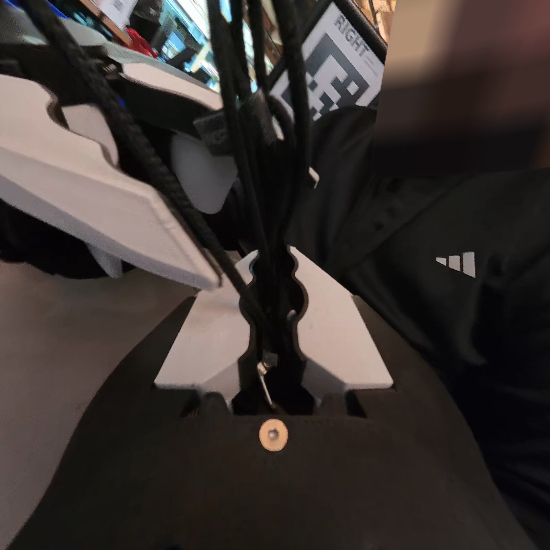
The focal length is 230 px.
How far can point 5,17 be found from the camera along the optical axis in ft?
0.301

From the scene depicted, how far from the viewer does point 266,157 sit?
0.088 metres

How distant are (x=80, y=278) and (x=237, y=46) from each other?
0.545 feet

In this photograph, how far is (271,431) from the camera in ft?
0.169

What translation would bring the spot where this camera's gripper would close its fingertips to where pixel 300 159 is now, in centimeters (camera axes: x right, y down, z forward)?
(1.0, -2.9, -6.3)

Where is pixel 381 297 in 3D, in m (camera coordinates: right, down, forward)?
(0.113, 0.024, 0.246)

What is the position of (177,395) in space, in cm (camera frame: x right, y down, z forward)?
(-2.6, 3.2, 6.0)

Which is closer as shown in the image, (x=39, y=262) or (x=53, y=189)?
(x=53, y=189)

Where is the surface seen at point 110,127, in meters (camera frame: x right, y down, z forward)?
(-0.080, -0.072, 0.113)

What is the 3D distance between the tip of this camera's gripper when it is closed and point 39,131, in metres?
0.113

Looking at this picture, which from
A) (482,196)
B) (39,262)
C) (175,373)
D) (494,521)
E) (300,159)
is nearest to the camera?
(494,521)

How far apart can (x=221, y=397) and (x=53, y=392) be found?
14.9cm

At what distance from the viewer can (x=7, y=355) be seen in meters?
0.136

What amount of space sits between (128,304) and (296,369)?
20.2 cm

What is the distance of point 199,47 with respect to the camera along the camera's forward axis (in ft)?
14.053

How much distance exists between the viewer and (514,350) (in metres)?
0.206

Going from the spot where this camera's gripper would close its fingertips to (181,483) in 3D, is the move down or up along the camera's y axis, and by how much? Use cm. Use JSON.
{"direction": "down", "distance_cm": 5.4}

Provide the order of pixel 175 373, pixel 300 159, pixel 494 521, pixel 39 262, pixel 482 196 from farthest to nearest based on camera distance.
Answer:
pixel 482 196, pixel 39 262, pixel 300 159, pixel 175 373, pixel 494 521

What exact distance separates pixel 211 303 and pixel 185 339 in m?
0.019

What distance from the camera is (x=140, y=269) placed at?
0.258 m

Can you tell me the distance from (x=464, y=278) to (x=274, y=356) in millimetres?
208

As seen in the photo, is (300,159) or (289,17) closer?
(289,17)

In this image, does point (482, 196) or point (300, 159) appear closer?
point (300, 159)

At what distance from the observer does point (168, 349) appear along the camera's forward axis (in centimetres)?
7.2

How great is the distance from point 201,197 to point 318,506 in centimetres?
13.8

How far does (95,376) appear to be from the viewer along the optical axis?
0.160m

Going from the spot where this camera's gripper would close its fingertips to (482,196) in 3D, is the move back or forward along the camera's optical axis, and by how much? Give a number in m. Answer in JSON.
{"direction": "forward", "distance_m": 0.087}
